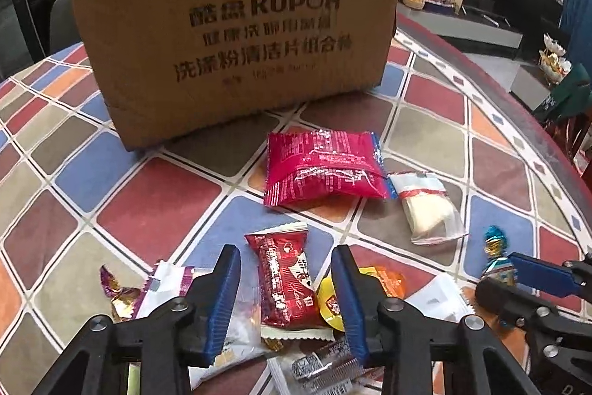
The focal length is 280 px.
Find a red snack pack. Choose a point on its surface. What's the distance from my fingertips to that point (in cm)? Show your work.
Where the fingertips would meet: at (285, 254), depth ≈ 13.1 cm
Red snack pack: at (283, 281), depth ≈ 12.0 cm
Forward = object depth - fingertip depth = 12.0 - 13.1 = -1.1 cm
Right of the fingertips ≈ -0.1 cm
Down from the fingertips ≈ 1.0 cm
Total distance = √(forward² + right² + down²) = √((-1.1)² + (-0.1)² + 1.0²) = 1.5 cm
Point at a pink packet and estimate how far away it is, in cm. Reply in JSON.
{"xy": [323, 165], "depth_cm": 16.0}
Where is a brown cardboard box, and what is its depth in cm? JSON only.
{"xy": [234, 26], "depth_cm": 15.0}
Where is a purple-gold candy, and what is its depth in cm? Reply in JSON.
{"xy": [121, 290], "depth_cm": 11.7}
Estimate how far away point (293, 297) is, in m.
0.116
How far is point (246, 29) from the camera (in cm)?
15.5
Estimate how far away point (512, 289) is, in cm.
9.9
